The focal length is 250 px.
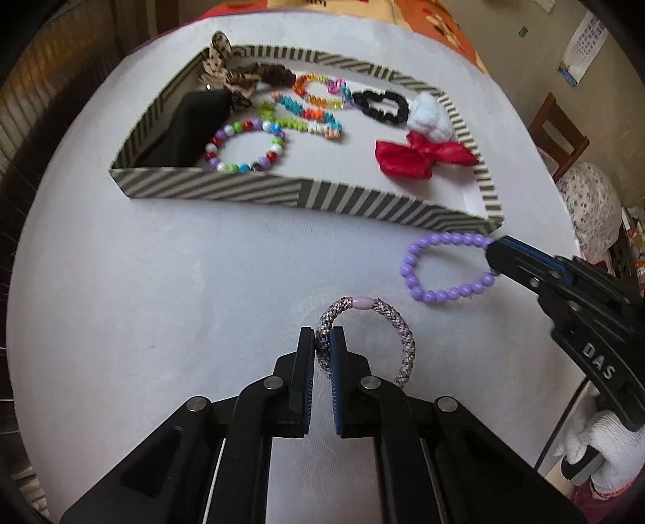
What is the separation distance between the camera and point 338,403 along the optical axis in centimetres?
7.4

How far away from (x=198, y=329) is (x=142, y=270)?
60 mm

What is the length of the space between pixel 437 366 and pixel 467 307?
0.060 metres

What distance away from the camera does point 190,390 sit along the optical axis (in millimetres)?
125

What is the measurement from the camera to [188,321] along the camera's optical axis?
0.138 meters

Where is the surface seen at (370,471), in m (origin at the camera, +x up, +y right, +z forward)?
(-0.142, 0.034, 0.129)

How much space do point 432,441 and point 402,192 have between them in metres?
0.197

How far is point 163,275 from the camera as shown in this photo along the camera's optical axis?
142 mm

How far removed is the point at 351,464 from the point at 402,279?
140mm

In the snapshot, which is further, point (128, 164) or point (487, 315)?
point (487, 315)

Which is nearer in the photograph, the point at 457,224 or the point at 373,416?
the point at 373,416

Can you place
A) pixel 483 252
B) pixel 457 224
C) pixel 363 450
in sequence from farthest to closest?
1. pixel 483 252
2. pixel 457 224
3. pixel 363 450

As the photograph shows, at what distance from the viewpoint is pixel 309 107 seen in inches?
8.67

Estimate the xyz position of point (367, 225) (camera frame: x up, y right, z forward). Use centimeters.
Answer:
(3.4, 3.5, 18.6)

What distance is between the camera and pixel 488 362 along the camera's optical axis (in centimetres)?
17.5

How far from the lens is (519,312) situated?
0.663 ft

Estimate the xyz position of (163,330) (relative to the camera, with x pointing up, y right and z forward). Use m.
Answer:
(-0.039, -0.102, 0.132)

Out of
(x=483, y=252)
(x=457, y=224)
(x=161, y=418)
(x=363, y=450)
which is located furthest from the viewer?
(x=483, y=252)

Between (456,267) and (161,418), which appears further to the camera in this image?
(456,267)

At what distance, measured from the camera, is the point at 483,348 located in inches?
7.00

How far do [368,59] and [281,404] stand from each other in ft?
1.320

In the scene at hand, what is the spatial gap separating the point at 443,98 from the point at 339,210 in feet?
0.854

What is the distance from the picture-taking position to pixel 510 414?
0.164m
